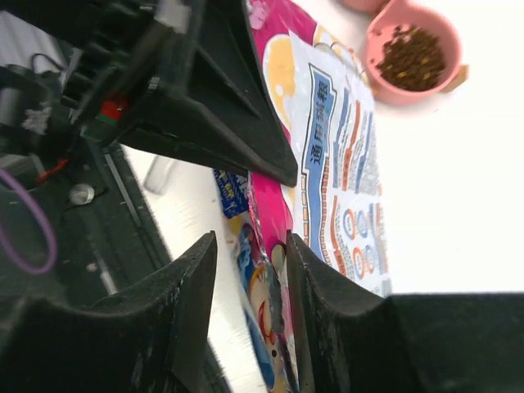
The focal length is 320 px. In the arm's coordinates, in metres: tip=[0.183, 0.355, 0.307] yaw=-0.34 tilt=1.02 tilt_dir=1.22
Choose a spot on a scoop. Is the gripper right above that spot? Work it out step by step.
Scoop: at (399, 12)
Where the gripper would land: (251, 240)
Error right in the image ≈ 0.196 m
Error up in the image ≈ 0.310 m
Image right, in the arm's axes = (cos(yaw), sin(yaw)) = (cos(-0.34), sin(-0.34)) = (0.943, -0.333)
Image up, in the arm's axes = (-sin(yaw), cos(yaw)) = (0.333, 0.943)
Move = error right × image right + error up × image up = 0.196 × (0.943, -0.333) + 0.310 × (0.333, 0.943) = (0.288, 0.227) m
Goal = tip + move = (0.183, 0.355) + (0.288, 0.227) = (0.471, 0.582) m
Distance to move = √(0.288² + 0.227²) = 0.367 m
Lined up (within 0.02 m)? 0.367 ≥ 0.02, so no
